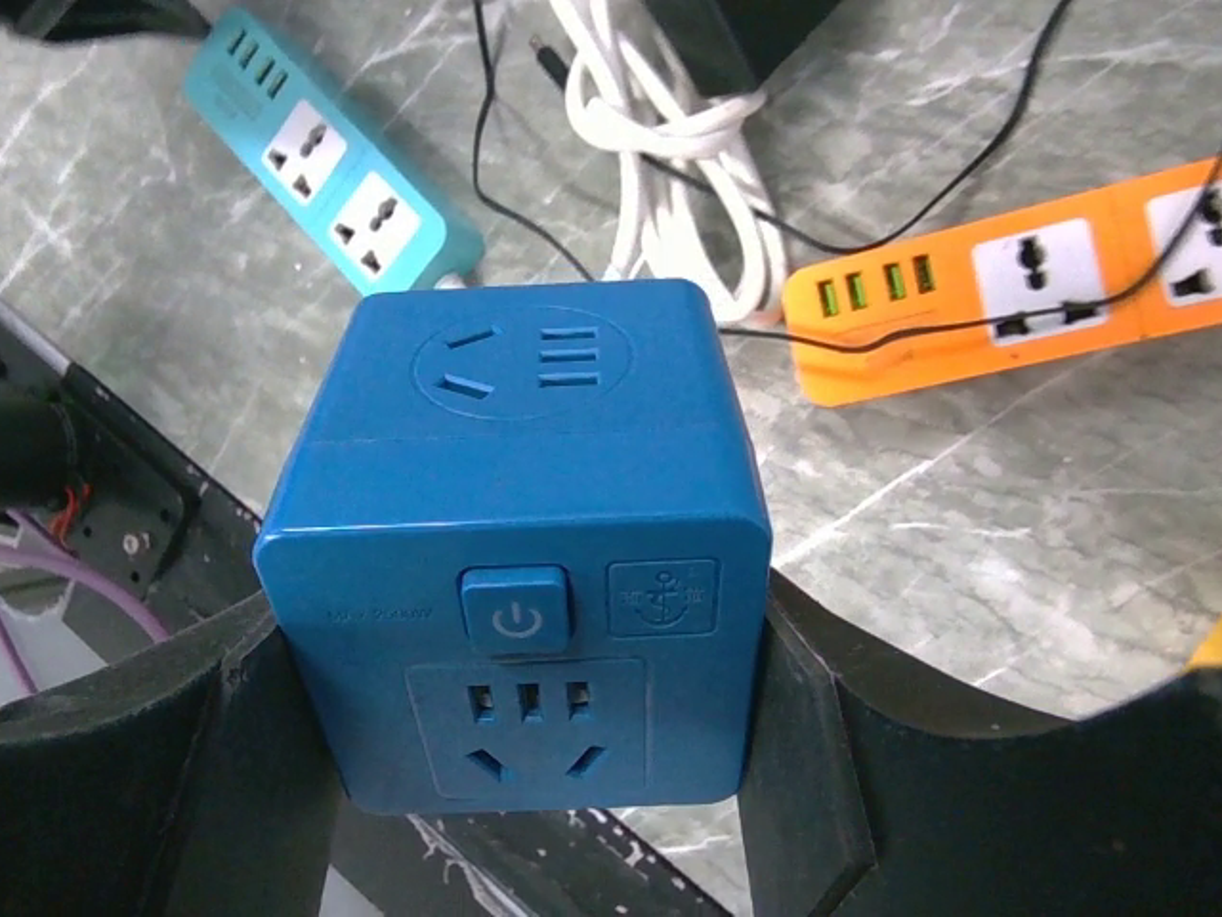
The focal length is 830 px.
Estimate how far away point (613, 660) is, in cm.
10.5
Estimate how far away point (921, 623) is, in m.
0.308
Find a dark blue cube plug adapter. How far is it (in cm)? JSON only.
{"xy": [514, 553], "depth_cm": 9.5}
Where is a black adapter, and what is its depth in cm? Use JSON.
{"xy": [732, 48], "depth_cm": 26.7}
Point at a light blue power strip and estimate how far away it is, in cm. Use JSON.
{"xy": [350, 190], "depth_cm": 35.0}
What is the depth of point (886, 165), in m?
0.303
